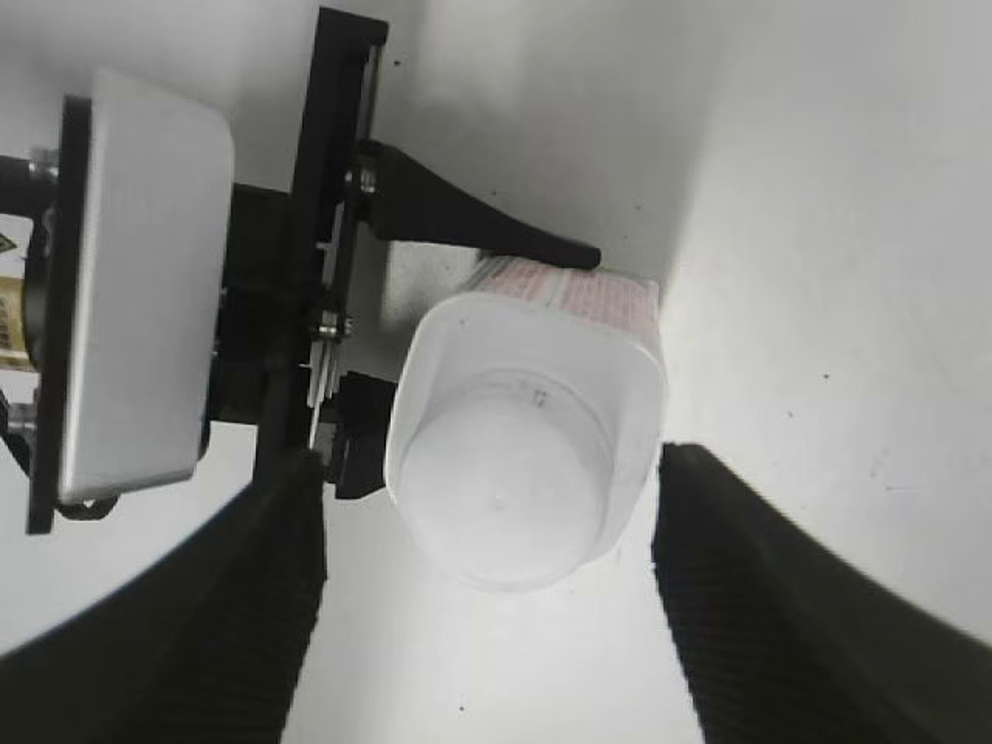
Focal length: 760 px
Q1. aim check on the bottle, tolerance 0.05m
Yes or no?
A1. Yes

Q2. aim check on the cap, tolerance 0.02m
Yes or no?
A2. Yes

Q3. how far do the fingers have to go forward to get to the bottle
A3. 0.044m

